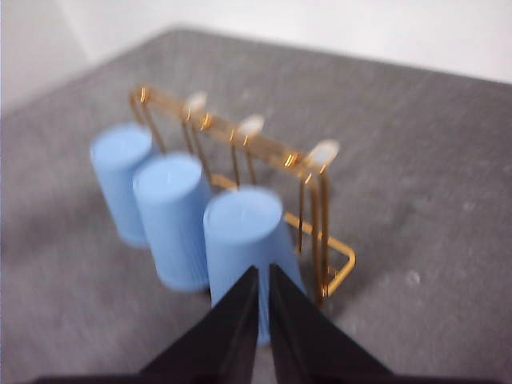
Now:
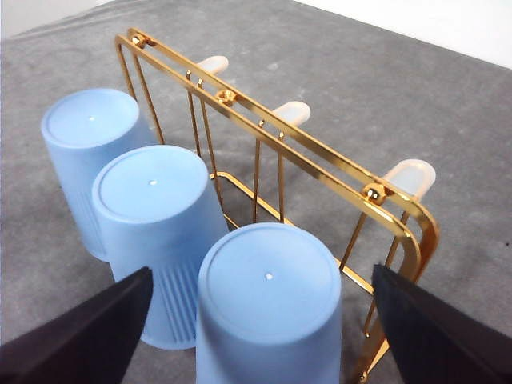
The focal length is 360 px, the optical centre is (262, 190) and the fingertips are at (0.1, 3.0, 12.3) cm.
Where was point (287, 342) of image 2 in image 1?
[252, 241]
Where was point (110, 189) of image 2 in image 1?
[143, 184]
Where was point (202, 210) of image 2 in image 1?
[201, 193]
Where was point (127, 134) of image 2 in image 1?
[147, 154]
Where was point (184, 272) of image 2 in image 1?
[195, 228]
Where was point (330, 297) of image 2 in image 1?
[275, 217]
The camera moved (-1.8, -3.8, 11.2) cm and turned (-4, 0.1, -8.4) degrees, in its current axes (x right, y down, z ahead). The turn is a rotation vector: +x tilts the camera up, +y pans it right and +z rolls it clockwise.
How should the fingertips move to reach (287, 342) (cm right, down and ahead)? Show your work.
In image 1: (252, 241)
Lens distortion: small
Corrected for the turn = (252, 241) rotated by (4, -0.1, 8.4) degrees = (246, 214)
Shift in y = 214 - 342 = -128 px
Pixels from centre = 214 - 190 = 24 px
Depth = (focal length * move down - pixels from centre * move ahead) / shift = (360 * (-3.8) - 24 * 11.2) / (-128) = (-1368 - 268.8) / (-128) = -1636.8 / (-128) = 12.8 cm
Right of the camera = (x - centre x) * depth / focal length = (287 - 262) * 12.8 / 360 = 0.9 cm
Down from the camera = (y - centre y) * depth / focal length = (342 - 190) * 12.8 / 360 = 5.4 cm
Offset = (right, down, depth) - fingertips = (0.9, 5.4, 12.8) - (0.1, 3.0, 12.3) = (0.8, 2.4, 0.5) cm
Would the fingertips close on that exact spot? no
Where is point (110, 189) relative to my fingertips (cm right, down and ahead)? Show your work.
In image 1: (143, 184)
Lens distortion: small
Corrected for the turn = (143, 184) rotated by (4, -0.1, 8.4) degrees = (146, 141)
Shift in y = 141 - 189 = -48 px
Pixels from centre = 141 - 190 = -49 px
Depth = (focal length * move down - pixels from centre * move ahead) / shift = (360 * (-3.8) - (-49) * 11.2) / (-48) = (-1368 - (-548.8)) / (-48) = -819.2 / (-48) = 17.1 cm
Right of the camera = (x - centre x) * depth / focal length = (110 - 262) * 17.1 / 360 = -7.2 cm
Down from the camera = (y - centre y) * depth / focal length = (189 - 190) * 17.1 / 360 = 0.0 cm
Offset = (right, down, depth) - fingertips = (-7.2, 0.0, 17.1) - (0.1, 3.0, 12.3) = (-7.3, -3.0, 4.8) cm
Would the fingertips close on that exact spot? no
